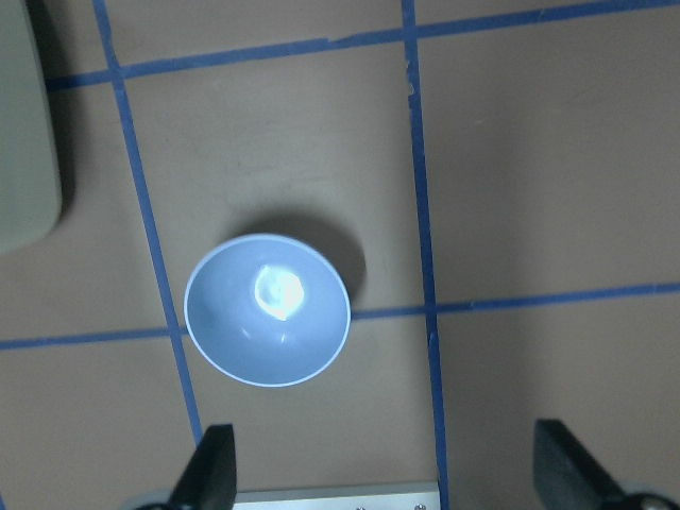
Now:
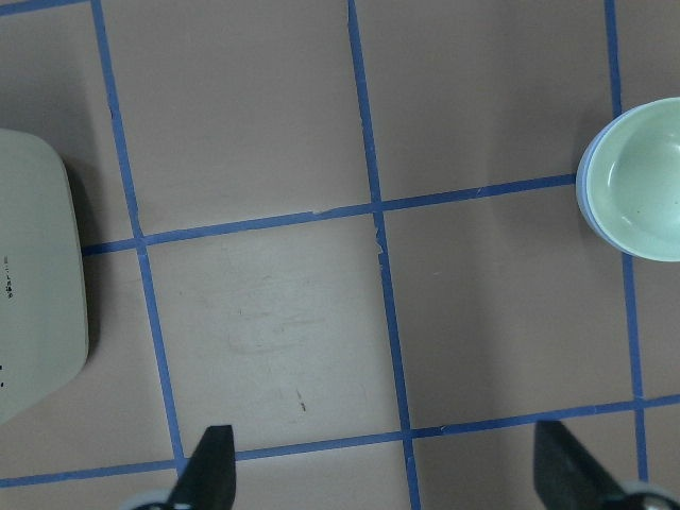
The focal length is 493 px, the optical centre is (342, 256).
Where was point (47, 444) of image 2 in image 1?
[28, 310]
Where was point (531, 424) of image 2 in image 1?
[572, 305]
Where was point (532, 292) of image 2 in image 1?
[593, 149]
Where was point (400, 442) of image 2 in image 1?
[422, 317]
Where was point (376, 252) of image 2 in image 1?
[406, 93]
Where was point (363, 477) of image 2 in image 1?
[378, 356]
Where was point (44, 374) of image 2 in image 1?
[6, 223]
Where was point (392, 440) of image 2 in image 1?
[414, 314]
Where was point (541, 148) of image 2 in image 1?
out of view
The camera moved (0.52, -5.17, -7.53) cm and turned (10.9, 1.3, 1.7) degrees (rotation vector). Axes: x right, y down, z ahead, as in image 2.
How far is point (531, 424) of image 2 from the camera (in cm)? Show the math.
Match in image 1: (572, 305)
Lens distortion: small
Corrected for the turn = (572, 305) rotated by (-10.9, -1.3, -1.7) degrees = (569, 395)
Shift in x = 569 − 531 = 38 px
Pixels from centre = 569 − 342 = 227 px
Depth = (focal length × move right − pixels from centre × move ahead) ÷ shift = (493 × 0.52 − 227 × (-7.53)) ÷ 38 = (256.36 − (-1709.31)) ÷ 38 = 1965.67 ÷ 38 = 51.7 cm
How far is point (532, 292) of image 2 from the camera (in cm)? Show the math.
Match in image 1: (593, 149)
Lens distortion: small
Corrected for the turn = (593, 149) rotated by (-10.9, -1.3, -1.7) degrees = (572, 238)
Shift in y = 238 − 292 = -54 px
Pixels from centre = 238 − 256 = -18 px
Depth = (focal length × move down − pixels from centre × move ahead) ÷ shift = (493 × (-5.17) − (-18) × (-7.53)) ÷ (-54) = (-2548.81 − 135.54) ÷ (-54) = -2684.35 ÷ (-54) = 49.7 cm
